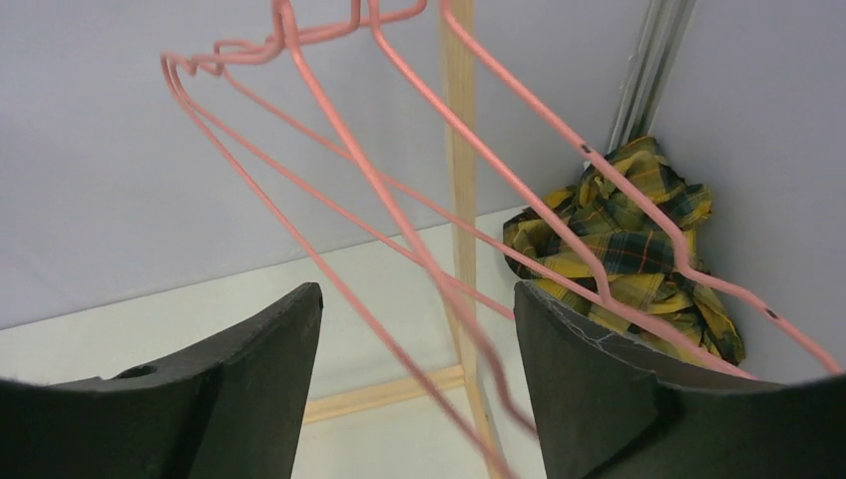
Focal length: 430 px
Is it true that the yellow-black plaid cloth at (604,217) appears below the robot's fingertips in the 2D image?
no
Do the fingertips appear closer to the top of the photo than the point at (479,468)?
yes
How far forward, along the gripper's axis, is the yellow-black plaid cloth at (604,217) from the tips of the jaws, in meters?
0.265m
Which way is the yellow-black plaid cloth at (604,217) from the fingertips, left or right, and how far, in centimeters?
right by 22.0cm
